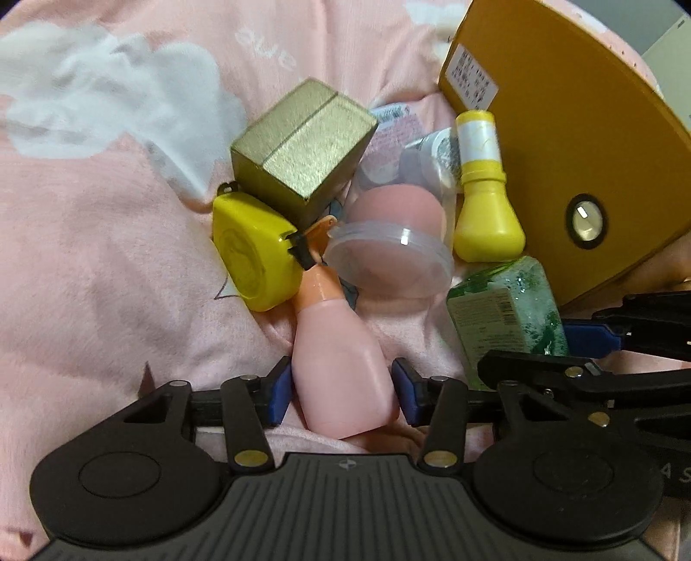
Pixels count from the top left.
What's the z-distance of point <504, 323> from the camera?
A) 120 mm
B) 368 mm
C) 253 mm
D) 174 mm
A

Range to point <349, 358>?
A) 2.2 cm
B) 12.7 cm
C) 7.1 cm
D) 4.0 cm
B

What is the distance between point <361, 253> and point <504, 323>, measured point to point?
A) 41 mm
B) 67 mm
B

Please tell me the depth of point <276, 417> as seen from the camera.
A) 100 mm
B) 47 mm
A

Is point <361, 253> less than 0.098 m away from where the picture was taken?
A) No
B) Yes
A

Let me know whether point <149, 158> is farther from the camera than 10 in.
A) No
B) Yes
A

